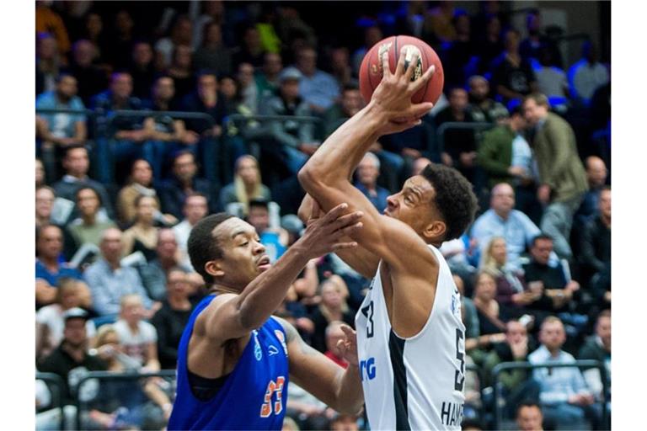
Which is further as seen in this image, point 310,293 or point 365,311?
point 310,293

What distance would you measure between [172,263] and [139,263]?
0.86 ft

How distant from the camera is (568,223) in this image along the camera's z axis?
39.8 feet

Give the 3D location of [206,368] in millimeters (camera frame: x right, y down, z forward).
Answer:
(-490, 642, 5219)

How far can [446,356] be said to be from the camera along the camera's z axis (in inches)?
197

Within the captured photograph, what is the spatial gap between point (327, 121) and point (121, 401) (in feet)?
14.6

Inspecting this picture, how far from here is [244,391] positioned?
528cm

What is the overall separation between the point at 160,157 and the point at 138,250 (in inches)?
58.8

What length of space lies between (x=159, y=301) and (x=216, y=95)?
9.87 feet

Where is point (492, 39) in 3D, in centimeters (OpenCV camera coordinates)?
(195, -203, 1438)

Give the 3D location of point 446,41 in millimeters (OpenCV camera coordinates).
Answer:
(1412, -1991, 14227)

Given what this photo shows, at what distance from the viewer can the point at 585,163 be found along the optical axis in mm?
13180

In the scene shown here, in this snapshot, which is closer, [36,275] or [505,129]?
[36,275]

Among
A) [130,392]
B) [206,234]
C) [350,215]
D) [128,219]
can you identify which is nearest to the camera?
[350,215]

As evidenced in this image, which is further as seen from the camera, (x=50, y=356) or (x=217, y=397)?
(x=50, y=356)

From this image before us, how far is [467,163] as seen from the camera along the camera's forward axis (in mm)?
12422

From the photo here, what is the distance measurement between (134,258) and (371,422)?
5168 millimetres

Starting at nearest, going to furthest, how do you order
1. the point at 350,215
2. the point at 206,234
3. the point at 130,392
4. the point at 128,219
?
the point at 350,215 → the point at 206,234 → the point at 130,392 → the point at 128,219

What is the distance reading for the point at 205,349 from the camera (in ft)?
17.1

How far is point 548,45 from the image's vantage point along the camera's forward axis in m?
14.8

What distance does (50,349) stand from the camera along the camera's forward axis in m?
8.76

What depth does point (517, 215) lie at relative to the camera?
11734 mm

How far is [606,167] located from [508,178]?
1.44 meters
